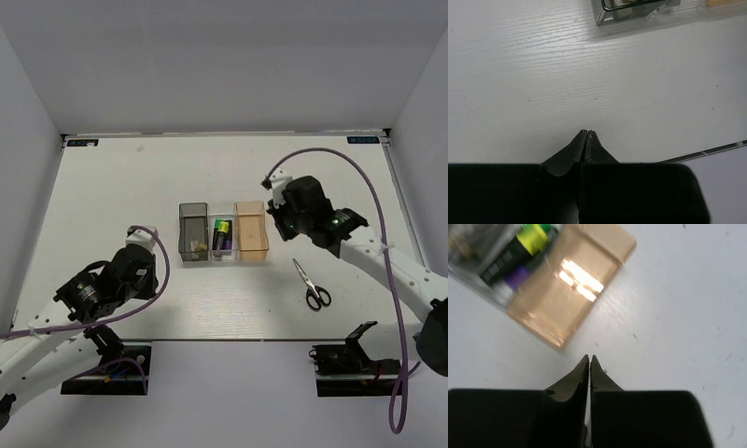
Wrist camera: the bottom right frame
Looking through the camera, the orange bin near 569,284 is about 28.0 cm away.
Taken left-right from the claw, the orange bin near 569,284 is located 3.8 cm to the left.
